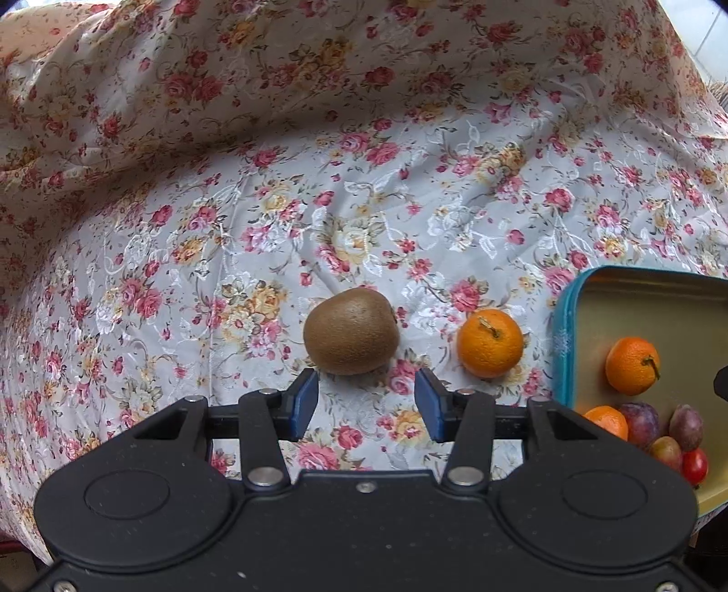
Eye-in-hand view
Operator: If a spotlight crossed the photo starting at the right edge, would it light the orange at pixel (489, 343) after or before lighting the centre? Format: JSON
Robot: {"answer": "before"}
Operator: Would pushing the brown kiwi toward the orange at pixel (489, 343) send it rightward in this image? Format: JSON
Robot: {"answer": "yes"}
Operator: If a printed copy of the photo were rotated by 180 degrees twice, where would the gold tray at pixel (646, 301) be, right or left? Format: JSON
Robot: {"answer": "right"}
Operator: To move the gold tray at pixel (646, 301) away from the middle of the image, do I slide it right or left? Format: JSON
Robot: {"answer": "right"}
